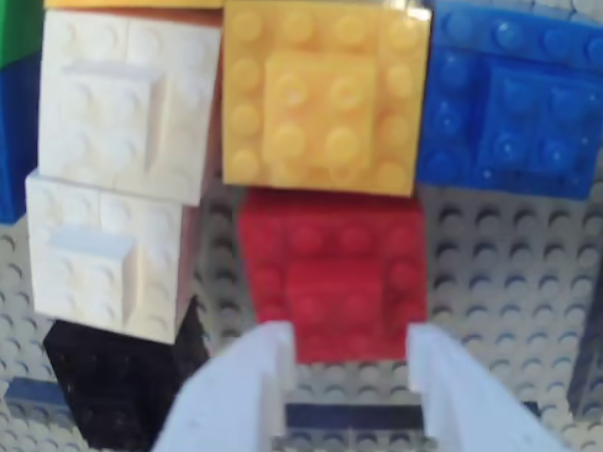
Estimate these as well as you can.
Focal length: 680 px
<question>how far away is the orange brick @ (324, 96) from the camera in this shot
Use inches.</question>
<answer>roughly 4.0 inches</answer>
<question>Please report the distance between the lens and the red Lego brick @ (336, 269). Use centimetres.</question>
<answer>roughly 11.6 centimetres</answer>
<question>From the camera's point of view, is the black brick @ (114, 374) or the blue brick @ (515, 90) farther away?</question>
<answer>the black brick</answer>
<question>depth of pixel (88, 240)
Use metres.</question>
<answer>roughly 0.119 metres</answer>
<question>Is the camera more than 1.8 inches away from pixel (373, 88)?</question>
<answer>yes</answer>
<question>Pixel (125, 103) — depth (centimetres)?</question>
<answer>roughly 10.4 centimetres</answer>
